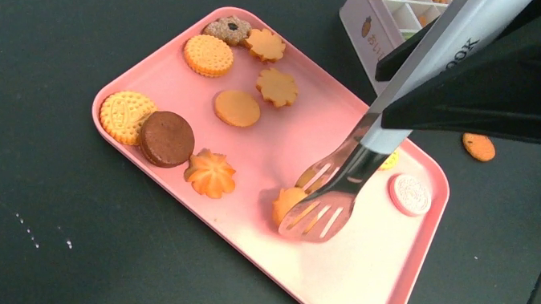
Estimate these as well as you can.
Input: Could you tell me the width of the pale pink cookie at pixel (411,196), in m?
Output: A grasp on the pale pink cookie at pixel (411,196) requires a jaw opening of about 0.047 meters.
Input: Depth to the tray at pixel (349,276), please. Use m.
Output: The range from the camera to the tray at pixel (349,276) is 0.293 meters.
Input: Is the orange cookie at pixel (236,106) more than 0.02 meters wide, edge to edge? Answer yes or no.
Output: Yes.
